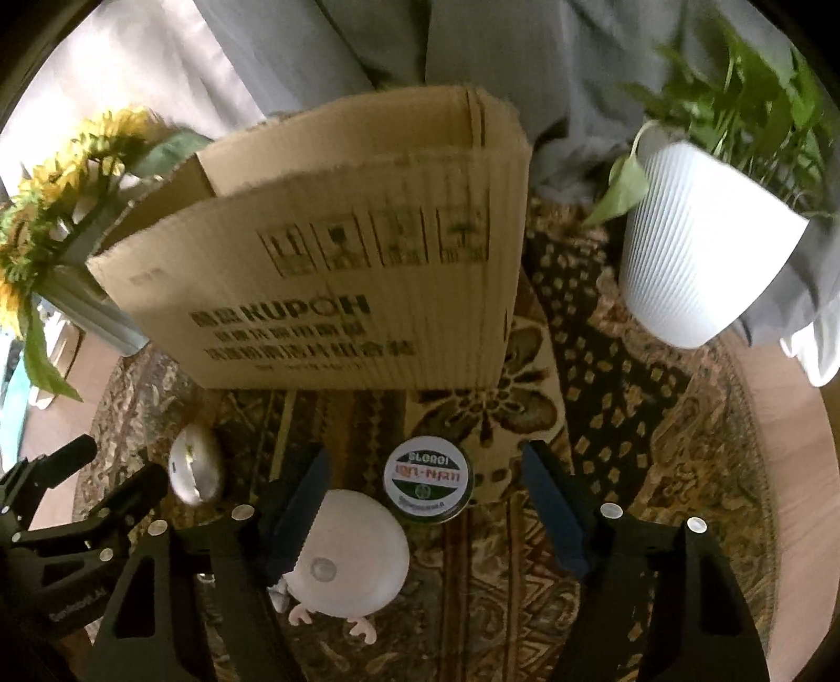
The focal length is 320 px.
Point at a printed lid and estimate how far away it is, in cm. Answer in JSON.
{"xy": [428, 478], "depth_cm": 15.9}
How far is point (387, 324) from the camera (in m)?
0.144
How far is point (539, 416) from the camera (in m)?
0.189
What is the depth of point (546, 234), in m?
0.272
